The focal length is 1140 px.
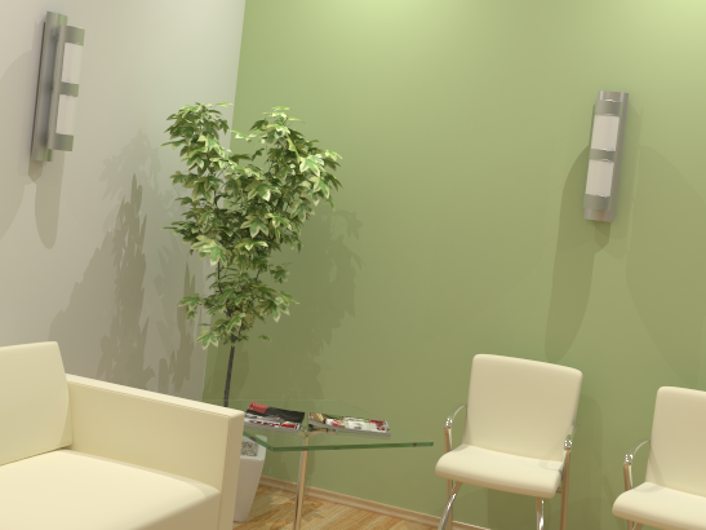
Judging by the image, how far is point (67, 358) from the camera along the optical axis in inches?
191

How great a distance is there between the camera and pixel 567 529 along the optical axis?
531 cm

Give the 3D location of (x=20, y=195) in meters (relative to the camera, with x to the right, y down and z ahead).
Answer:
(-1.30, -0.27, 4.40)

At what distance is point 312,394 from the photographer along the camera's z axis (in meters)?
5.77

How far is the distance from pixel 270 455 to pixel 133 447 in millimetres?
1772

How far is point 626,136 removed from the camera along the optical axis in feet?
16.9

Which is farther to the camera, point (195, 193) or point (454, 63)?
point (454, 63)

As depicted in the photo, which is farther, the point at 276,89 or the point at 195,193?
the point at 276,89

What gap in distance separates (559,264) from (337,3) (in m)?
1.69

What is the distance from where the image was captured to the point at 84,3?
460cm

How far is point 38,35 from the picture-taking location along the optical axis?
4363 mm

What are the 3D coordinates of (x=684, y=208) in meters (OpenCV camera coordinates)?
(1.45, -0.25, 5.07)

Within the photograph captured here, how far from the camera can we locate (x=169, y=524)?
370 centimetres

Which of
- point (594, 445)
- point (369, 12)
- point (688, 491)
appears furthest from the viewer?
point (369, 12)

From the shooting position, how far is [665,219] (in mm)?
5098

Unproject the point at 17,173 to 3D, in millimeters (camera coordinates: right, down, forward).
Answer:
(-1296, -351, 4368)

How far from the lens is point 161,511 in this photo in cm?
368

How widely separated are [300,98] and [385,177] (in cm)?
61

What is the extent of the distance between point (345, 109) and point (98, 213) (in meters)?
1.41

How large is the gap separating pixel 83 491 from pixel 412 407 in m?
2.22

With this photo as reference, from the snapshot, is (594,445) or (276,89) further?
(276,89)

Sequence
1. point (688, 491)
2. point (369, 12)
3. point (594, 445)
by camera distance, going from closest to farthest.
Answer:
1. point (688, 491)
2. point (594, 445)
3. point (369, 12)

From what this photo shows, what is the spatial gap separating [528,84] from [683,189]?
0.85 meters
